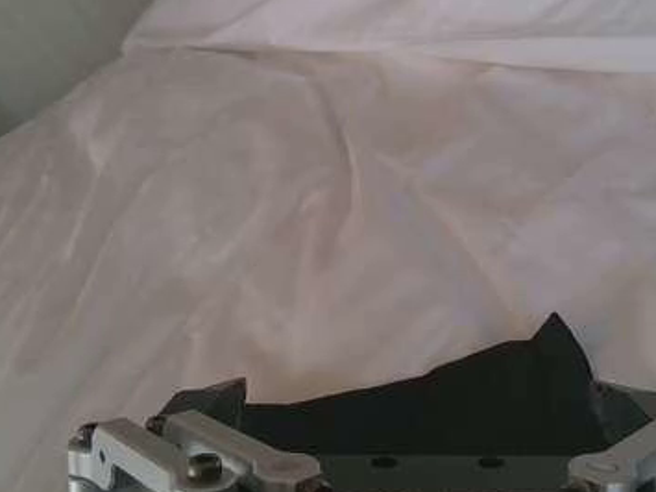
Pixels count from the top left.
depth of the black sleeve fabric at x=540, y=357 ... 31.2 cm
depth at the point at x=377, y=97 ... 66.5 cm
the point at x=176, y=73 depth (from camera) ... 102.7 cm
straight-line distance the point at x=562, y=91 to the black sleeve fabric at x=540, y=357 ... 23.1 cm
the point at x=562, y=91 camera depth ... 47.3 cm
closer: the point at x=89, y=322 or the point at x=496, y=283 ... the point at x=496, y=283
